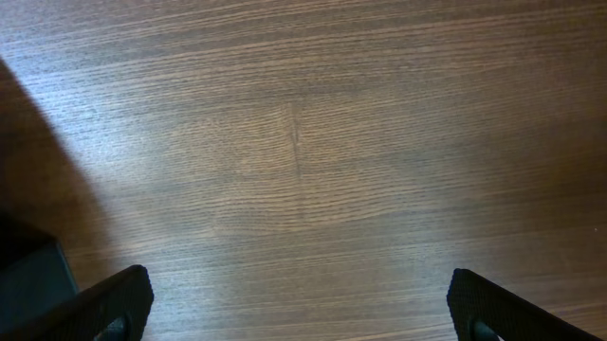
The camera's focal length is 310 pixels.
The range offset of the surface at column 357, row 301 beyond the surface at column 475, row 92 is 4.6 cm.
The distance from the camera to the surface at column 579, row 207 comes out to 25.6 cm.
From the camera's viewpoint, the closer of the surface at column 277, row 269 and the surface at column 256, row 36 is the surface at column 256, row 36.
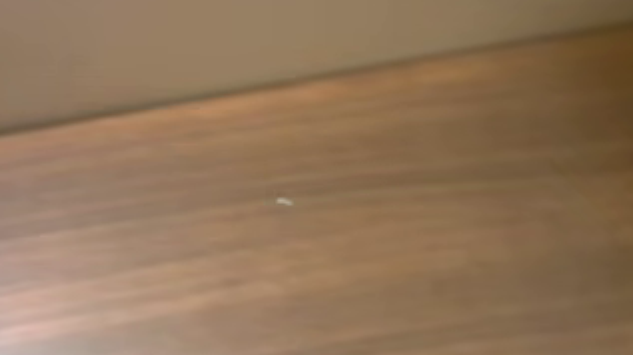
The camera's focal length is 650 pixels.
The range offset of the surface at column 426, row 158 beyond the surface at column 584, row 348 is 8.5 cm.
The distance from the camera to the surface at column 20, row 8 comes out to 45.3 cm.
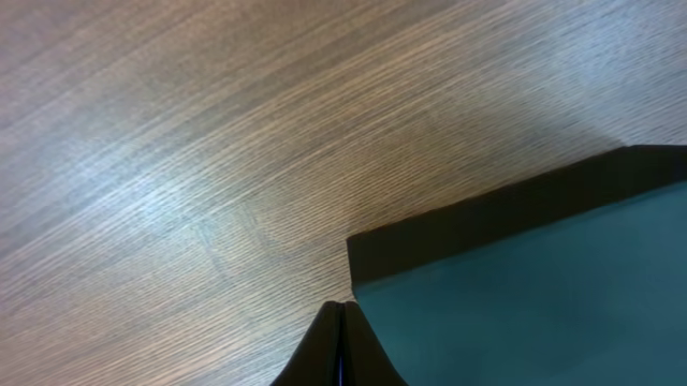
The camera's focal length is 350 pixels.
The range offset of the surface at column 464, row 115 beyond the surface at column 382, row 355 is 16.1 cm.
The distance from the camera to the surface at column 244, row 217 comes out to 23.4 cm.
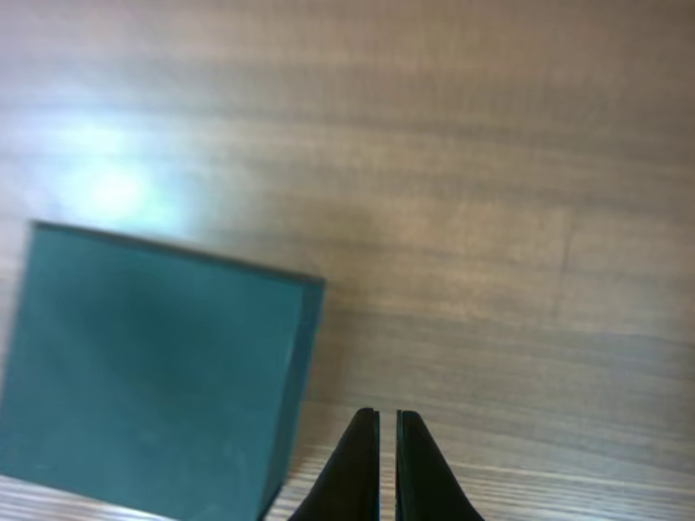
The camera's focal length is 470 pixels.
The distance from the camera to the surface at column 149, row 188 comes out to 42.3 cm.
